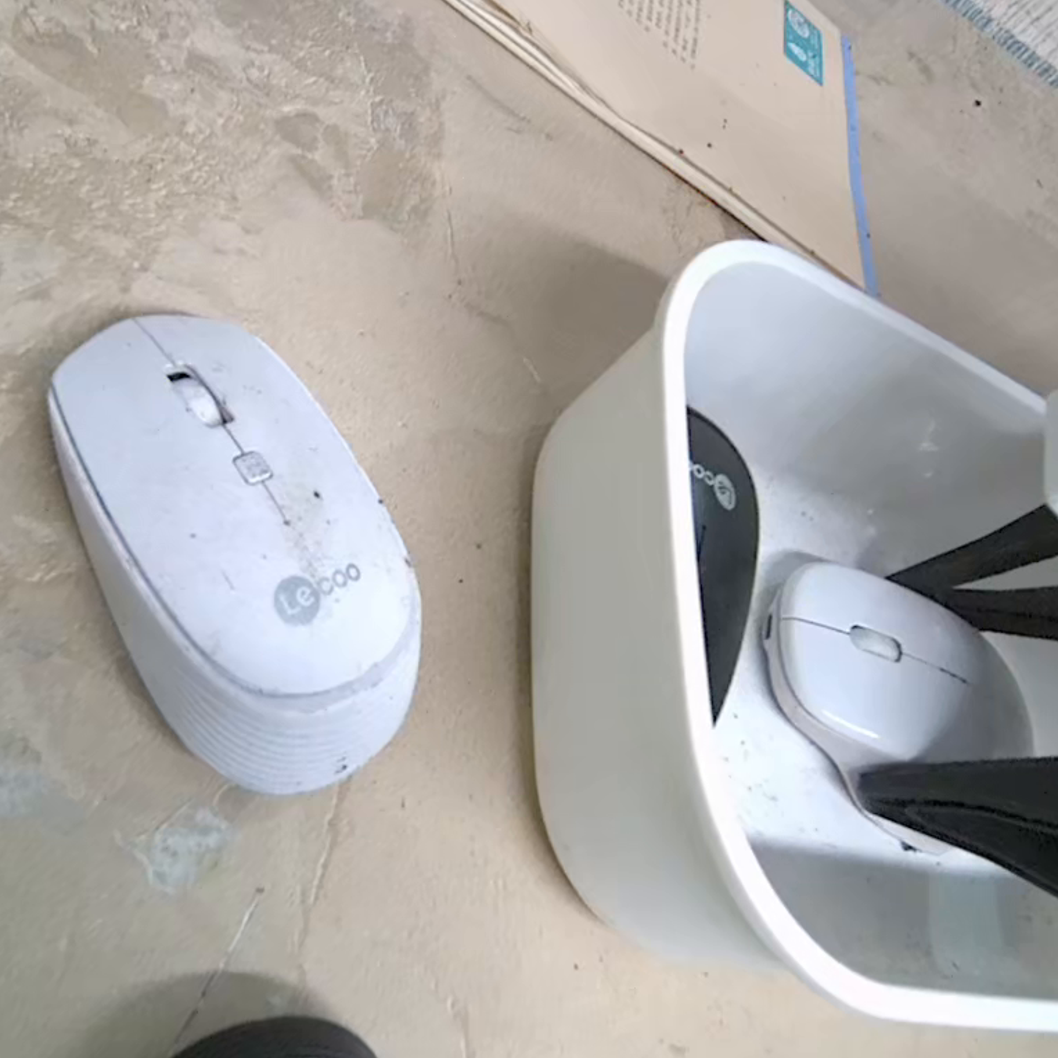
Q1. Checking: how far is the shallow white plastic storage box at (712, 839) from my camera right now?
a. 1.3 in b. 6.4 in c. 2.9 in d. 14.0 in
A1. b. 6.4 in

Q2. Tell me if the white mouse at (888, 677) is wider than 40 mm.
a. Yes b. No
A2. a. Yes

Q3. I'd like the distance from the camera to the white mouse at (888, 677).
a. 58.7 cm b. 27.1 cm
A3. b. 27.1 cm

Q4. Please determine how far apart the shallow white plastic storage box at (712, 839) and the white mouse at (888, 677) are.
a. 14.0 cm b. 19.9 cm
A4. a. 14.0 cm

